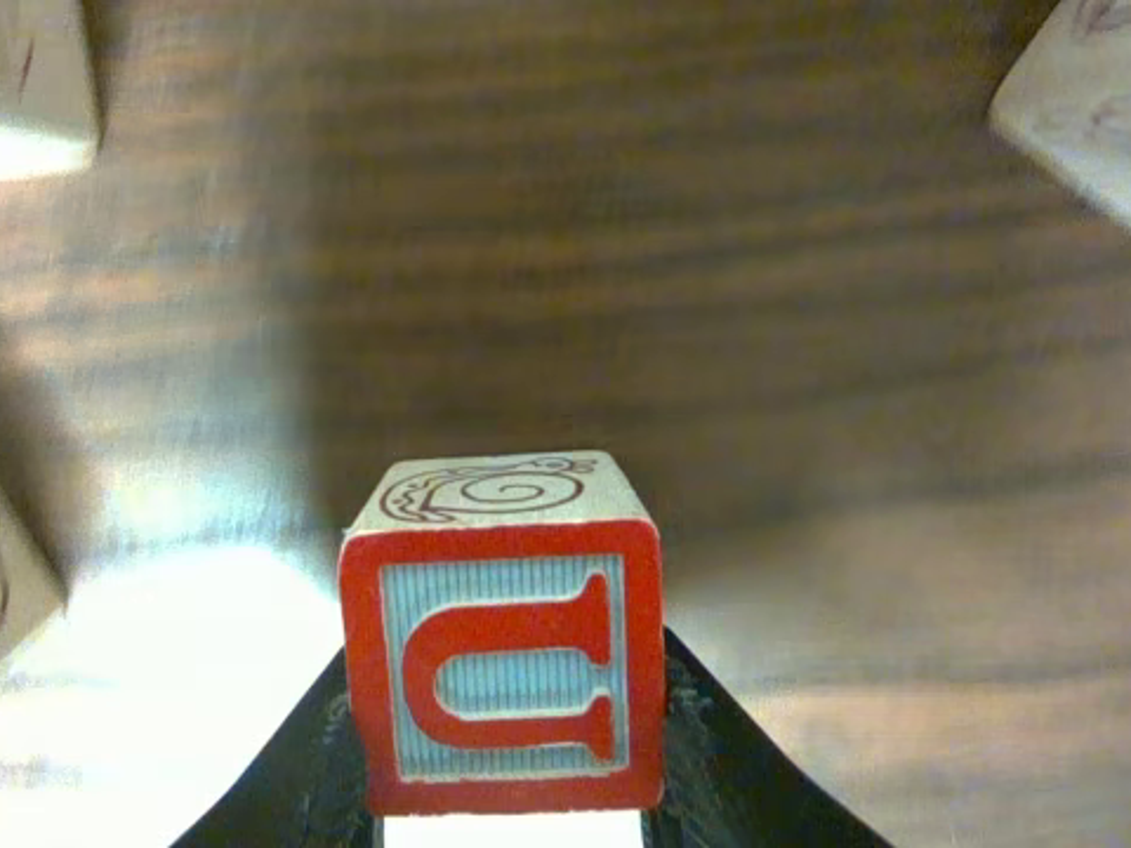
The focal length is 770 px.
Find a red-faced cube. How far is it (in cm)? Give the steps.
Location: (500, 557)
Edge pixels: (347, 640), (660, 627)
Size in pixels = √((660 - 347)² + (640 - 627)²) = 313 px
Actual size ≈ 3.0 cm
Distance from the camera = focal length × actual size / size in pixels = 770 × 3.0 / 313 = 7.4 cm
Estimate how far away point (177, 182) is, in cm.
9.1
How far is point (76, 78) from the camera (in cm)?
8.4
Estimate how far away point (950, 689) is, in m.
0.109
